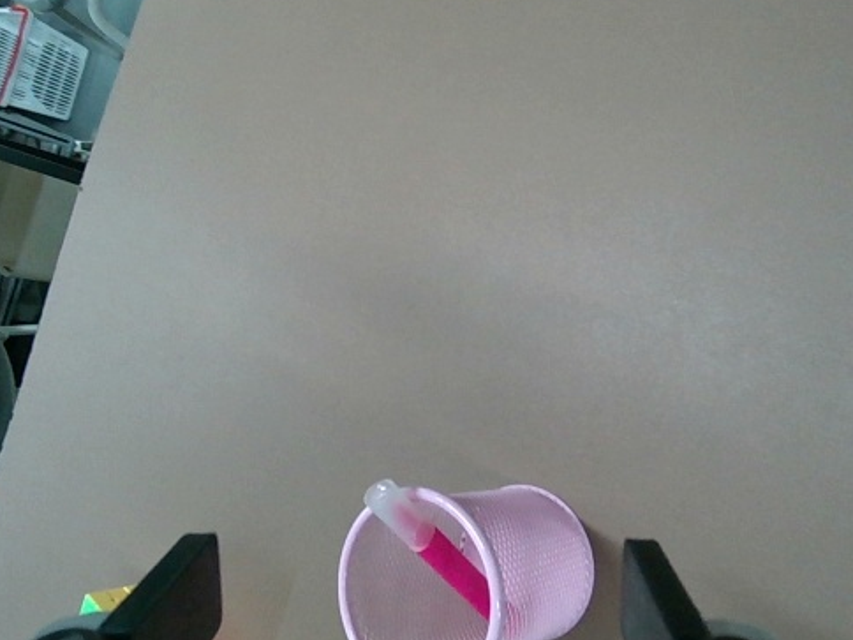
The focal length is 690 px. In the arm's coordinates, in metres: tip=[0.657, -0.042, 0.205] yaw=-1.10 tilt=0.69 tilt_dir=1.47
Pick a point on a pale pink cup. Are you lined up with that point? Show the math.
Pale pink cup: at (529, 586)
Where the gripper would land if it went straight down: (690, 534)
Offset right in the picture: about -0.056 m
Offset up in the picture: about -0.020 m
Picture right, in the arm's axes = (cos(yaw), sin(yaw)) = (cos(-1.10), sin(-1.10)) = (0.454, -0.891)
Picture up, in the arm's axes = (-sin(yaw), cos(yaw)) = (0.891, 0.454)
Move = offset right * picture right + offset up * picture up = -0.056 * (0.454, -0.891) + (-0.020) * (0.891, 0.454) = (-0.043, 0.041) m
Target = tip + move = (0.657, -0.042) + (-0.043, 0.041) = (0.614, -0.001) m
Distance to move = sqrt((-0.043)^2 + 0.041^2) = 0.059 m
Lined up (within 0.02 m)? 0.059 >= 0.02, so no
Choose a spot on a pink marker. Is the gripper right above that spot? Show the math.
Pink marker: at (464, 573)
Where the gripper would land if it went straight down: (690, 534)
Offset right in the picture: about -0.098 m
Offset up in the picture: about -0.016 m
Picture right, in the arm's axes = (cos(yaw), sin(yaw)) = (cos(-1.10), sin(-1.10)) = (0.454, -0.891)
Picture up, in the arm's axes = (-sin(yaw), cos(yaw)) = (0.891, 0.454)
Move = offset right * picture right + offset up * picture up = -0.098 * (0.454, -0.891) + (-0.016) * (0.891, 0.454) = (-0.059, 0.080) m
Target = tip + move = (0.657, -0.042) + (-0.059, 0.080) = (0.598, 0.038) m
Distance to move = sqrt((-0.059)^2 + 0.080^2) = 0.099 m
Lined up (within 0.02 m)? 0.099 >= 0.02, so no
